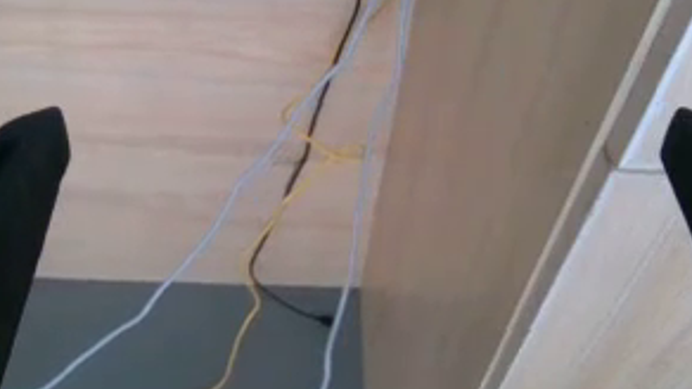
Pixel (207, 243) or pixel (252, 117): which one is nearer the camera? Use a full sentence. -> The nearer to the camera, of pixel (207, 243) and pixel (252, 117), is pixel (252, 117).
What's the z-distance of pixel (617, 316) from the camera? Answer in cm. Roughly is fine. Use a full sentence. -> From the lens, pixel (617, 316) is about 46 cm away.
Need depth of pixel (27, 50) from the camera. Answer in cm. Roughly is fine. Use a full sentence. -> Relative to the camera, pixel (27, 50) sits at a depth of 93 cm.
need distance pixel (449, 110) to pixel (27, 50)
Answer in cm. Roughly is fine. Use a full sentence. -> A straight line from pixel (449, 110) to pixel (27, 50) would be 54 cm long.
How much is the distance from pixel (207, 243) to pixel (252, 117)? Answer in cm. Roughly is fine. Use a full sentence. -> The direct distance between pixel (207, 243) and pixel (252, 117) works out to 27 cm.
